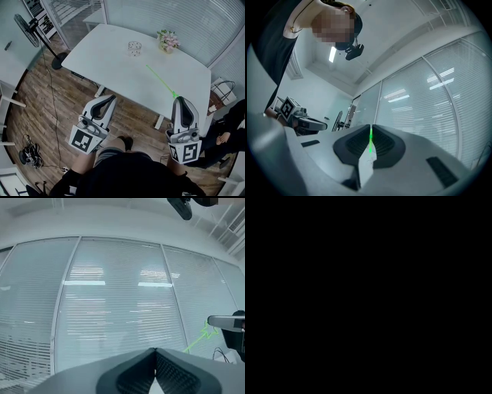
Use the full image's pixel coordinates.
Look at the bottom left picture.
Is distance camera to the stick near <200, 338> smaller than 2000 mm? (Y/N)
Y.

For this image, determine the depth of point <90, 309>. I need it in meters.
0.877

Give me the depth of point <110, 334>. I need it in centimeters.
79.2

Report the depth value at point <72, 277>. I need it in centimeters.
99.9

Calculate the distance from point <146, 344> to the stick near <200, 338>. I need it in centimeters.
53.7

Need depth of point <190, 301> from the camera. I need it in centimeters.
93.6

